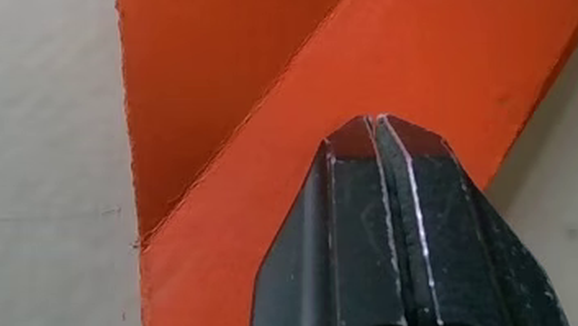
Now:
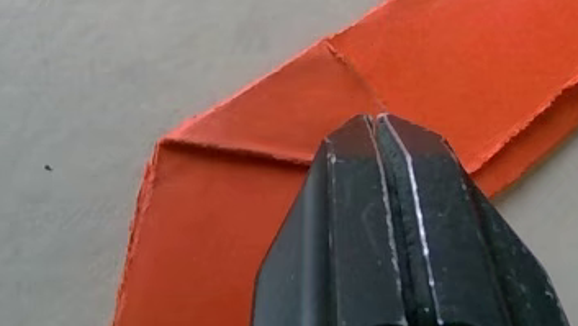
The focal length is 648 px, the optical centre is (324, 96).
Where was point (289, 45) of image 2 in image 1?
hidden
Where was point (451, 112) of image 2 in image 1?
out of view
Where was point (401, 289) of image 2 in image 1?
on the gripper
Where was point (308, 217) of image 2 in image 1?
on the gripper
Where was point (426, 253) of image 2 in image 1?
on the gripper
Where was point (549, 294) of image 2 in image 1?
on the gripper
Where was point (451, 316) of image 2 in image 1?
on the gripper
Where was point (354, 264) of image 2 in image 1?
on the gripper
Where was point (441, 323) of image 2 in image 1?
on the gripper
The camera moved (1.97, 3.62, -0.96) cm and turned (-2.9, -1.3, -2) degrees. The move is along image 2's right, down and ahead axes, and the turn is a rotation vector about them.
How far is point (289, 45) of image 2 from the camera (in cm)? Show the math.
Same point in image 1: hidden, so can't triangulate
Estimated depth ≈ 11.6 cm
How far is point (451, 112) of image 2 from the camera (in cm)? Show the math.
Same point in image 1: out of view, so can't triangulate
Estimated depth ≈ 11.1 cm
